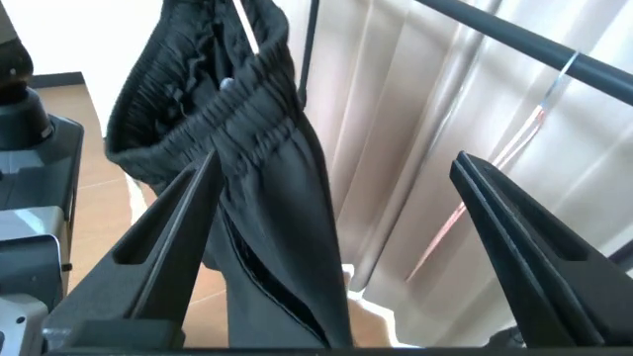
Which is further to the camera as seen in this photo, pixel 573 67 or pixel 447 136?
pixel 447 136

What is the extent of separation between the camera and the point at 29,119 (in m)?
0.445

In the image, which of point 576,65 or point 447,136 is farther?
point 447,136

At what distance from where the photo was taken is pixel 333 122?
116.8 centimetres

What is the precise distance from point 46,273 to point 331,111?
94.1 centimetres

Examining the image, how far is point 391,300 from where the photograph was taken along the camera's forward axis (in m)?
1.200

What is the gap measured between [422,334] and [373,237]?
1.197 ft

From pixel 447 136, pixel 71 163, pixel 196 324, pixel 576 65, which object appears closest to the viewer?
pixel 576 65

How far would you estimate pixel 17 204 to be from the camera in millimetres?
405

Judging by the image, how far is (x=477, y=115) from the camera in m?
0.686

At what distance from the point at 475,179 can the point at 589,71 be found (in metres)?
0.304

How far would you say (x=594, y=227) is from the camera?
545 mm

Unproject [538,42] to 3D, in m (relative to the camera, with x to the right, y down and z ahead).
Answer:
(0.247, -0.153, 0.351)

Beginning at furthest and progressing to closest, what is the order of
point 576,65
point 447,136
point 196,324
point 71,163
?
point 196,324
point 447,136
point 71,163
point 576,65

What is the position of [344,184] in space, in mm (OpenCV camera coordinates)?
(111, 20, 1251)

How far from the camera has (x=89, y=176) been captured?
152.5cm

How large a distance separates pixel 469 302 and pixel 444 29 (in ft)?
2.309

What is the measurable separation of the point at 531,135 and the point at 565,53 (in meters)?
0.304

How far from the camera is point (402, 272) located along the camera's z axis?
1.098 m

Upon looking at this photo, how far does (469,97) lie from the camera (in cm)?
68.9

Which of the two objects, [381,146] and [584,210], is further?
[381,146]

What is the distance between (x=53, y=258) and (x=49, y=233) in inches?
1.24

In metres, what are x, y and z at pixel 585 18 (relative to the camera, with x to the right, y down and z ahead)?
(0.393, -0.237, 0.461)
